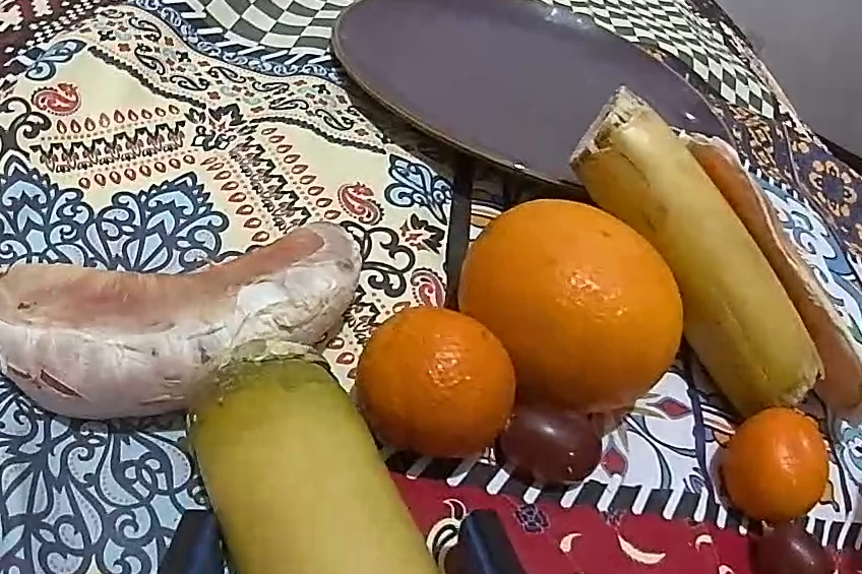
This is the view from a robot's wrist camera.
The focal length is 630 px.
### Find the real distance, not the image one, between the dark purple plate at 505,81 and the small mandarin at 434,381.
Approximately 19.2 cm

### Tell me how wide the small mandarin at 434,381 is.
Approximately 3.6 cm

### How much distance separates the camera from the tiny mandarin at 775,462?
Approximately 14.0 cm

### I want to know how far the pomelo segment at 170,335 is from the tiny mandarin at 775,462.
Approximately 15.7 cm

### What distance is the pomelo segment at 170,335 from the camera at?
Approximately 12.8 cm

